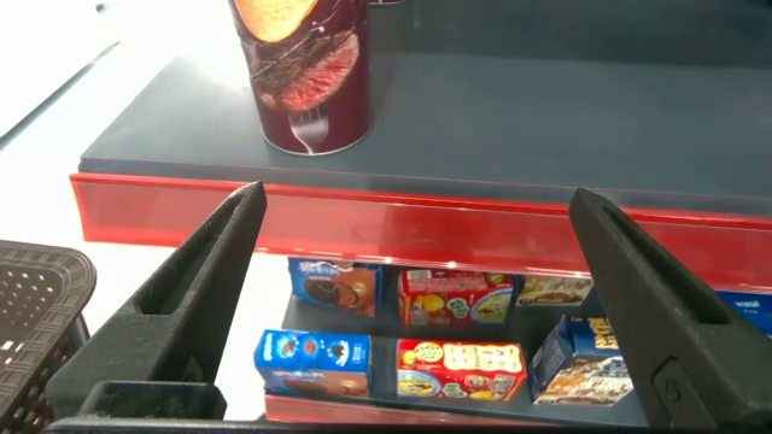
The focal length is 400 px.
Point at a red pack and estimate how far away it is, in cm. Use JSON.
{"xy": [446, 295], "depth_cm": 56.3}
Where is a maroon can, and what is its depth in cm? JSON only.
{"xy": [304, 36], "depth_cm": 17.9}
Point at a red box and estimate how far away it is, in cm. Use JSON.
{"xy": [451, 369], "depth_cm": 48.1}
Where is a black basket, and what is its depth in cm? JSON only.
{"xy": [46, 273], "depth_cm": 25.2}
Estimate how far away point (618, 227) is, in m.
0.11
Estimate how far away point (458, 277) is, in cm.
54.4
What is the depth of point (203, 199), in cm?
22.1
